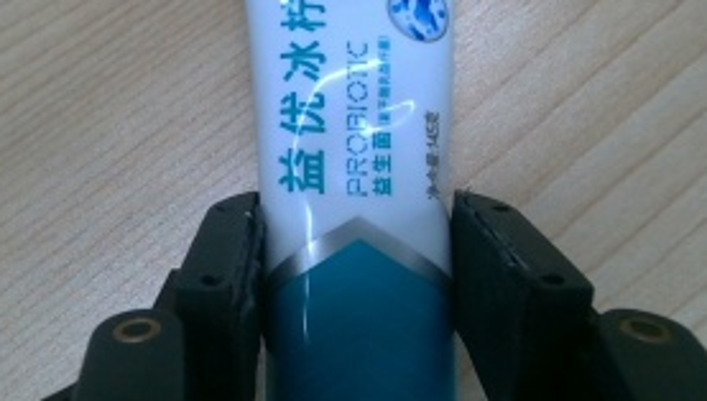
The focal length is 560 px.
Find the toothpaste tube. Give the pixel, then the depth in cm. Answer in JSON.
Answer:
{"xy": [350, 103], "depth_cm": 8.6}

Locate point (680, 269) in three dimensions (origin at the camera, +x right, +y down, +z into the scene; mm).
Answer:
(64, 14, 115)

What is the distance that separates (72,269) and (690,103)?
0.132m

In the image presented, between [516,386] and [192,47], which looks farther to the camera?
[192,47]

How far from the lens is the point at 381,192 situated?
84 millimetres

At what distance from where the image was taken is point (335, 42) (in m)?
0.088

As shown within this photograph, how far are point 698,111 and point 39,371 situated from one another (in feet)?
0.477

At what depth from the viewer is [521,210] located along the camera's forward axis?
11.5cm

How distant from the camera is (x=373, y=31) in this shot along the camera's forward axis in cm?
8.9

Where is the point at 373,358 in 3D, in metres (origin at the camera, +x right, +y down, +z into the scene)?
(0.003, 0.025, 0.087)

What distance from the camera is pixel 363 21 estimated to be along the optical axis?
3.50 inches

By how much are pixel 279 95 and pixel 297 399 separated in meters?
0.047

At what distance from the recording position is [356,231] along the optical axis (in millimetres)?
82

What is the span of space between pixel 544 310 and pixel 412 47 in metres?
0.045

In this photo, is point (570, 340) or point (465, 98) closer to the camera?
point (570, 340)

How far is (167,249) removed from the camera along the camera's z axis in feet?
0.369

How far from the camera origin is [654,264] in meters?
0.115
